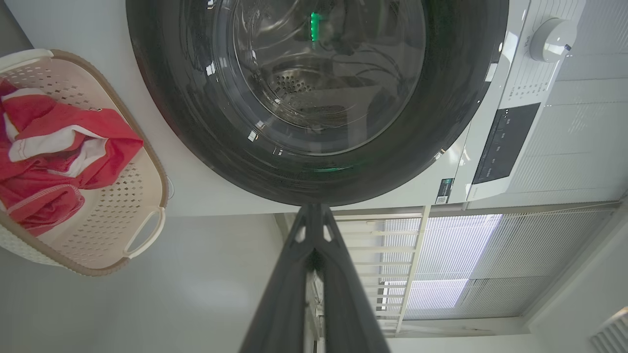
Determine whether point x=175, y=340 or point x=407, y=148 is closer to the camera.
point x=407, y=148

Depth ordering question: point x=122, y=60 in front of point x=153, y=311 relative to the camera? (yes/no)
yes

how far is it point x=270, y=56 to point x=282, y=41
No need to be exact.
approx. 1 inch

